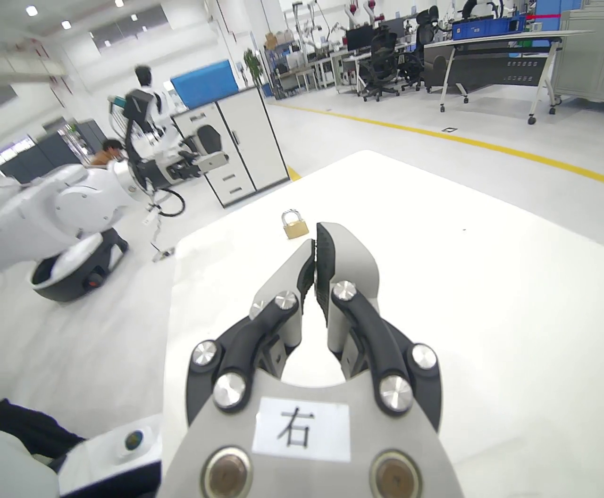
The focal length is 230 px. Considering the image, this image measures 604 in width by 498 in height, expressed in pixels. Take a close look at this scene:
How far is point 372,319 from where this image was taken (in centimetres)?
7.6

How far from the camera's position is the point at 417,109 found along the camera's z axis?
2957 mm

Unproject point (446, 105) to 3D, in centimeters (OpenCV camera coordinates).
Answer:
(175.8, -161.0, 277.9)

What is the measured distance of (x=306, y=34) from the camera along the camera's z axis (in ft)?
15.346

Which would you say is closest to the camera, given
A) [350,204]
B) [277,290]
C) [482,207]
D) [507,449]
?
[277,290]

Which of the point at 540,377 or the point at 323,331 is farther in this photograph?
the point at 323,331

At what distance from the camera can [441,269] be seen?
30.3cm

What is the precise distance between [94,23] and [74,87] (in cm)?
120.2

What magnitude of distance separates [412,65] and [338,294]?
4.798 m

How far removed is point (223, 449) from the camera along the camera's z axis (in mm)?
46

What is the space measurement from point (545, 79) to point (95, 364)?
408.9 cm

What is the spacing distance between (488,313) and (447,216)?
18.2 cm

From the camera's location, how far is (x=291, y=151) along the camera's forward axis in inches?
121.99

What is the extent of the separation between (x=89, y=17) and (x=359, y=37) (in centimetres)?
482.5

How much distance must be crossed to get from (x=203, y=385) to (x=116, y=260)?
2748 mm

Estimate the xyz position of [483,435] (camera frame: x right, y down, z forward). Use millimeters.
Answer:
(146, 164, 171)

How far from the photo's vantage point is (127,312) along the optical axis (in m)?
1.585

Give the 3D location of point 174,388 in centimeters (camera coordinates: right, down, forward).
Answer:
(-17.7, 20.7, 29.3)

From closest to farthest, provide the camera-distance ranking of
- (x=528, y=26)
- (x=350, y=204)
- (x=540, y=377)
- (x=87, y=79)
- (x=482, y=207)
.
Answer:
(x=540, y=377) < (x=482, y=207) < (x=350, y=204) < (x=528, y=26) < (x=87, y=79)

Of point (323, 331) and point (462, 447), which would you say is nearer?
point (462, 447)

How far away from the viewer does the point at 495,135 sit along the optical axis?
1.889 metres

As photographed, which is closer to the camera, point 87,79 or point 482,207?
point 482,207

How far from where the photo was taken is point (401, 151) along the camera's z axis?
2186 mm
